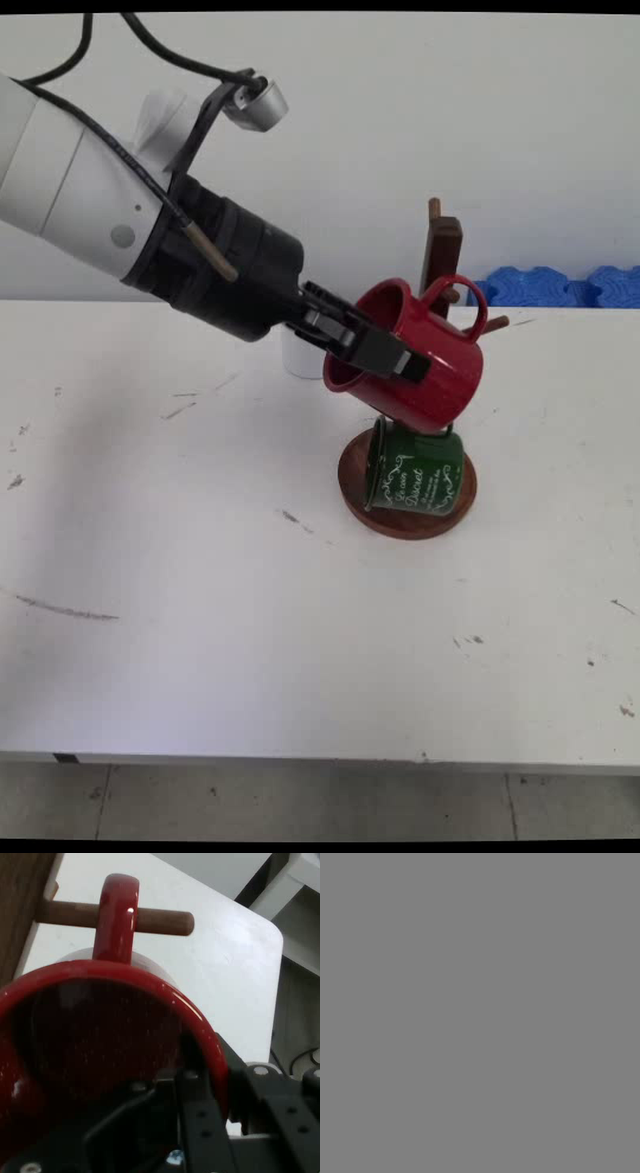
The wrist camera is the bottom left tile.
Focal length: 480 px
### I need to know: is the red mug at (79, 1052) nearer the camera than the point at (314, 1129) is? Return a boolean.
false

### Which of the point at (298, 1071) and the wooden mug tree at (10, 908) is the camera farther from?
The point at (298, 1071) is further away.

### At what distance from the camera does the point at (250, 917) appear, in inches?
I'd say 28 inches.

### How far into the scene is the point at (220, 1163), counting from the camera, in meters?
Roughly 0.10 meters from the viewpoint.

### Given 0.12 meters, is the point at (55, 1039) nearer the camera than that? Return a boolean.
false

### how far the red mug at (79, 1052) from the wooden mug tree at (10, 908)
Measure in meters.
Roughly 0.08 meters in a straight line.

